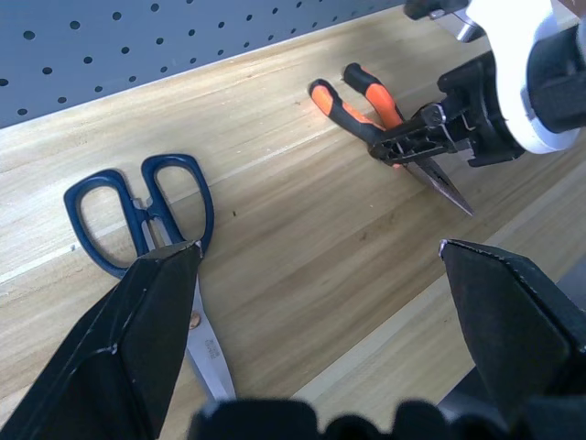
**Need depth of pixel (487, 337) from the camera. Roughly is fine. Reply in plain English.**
The depth of pixel (487, 337) is 8 cm.

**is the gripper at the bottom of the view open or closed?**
it's open, with its two fingers spread wide apart.

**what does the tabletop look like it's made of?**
light wood

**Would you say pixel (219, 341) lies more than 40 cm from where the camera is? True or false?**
False.

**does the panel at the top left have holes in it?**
yes, it has rows of small round holes.

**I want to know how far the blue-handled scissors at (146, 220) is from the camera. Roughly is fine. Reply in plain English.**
The picture puts the blue-handled scissors at (146, 220) at a depth of 22 cm.

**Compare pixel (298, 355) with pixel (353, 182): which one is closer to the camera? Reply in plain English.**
Between pixel (298, 355) and pixel (353, 182), the one more in the foreground is pixel (298, 355).

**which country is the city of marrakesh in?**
morocco

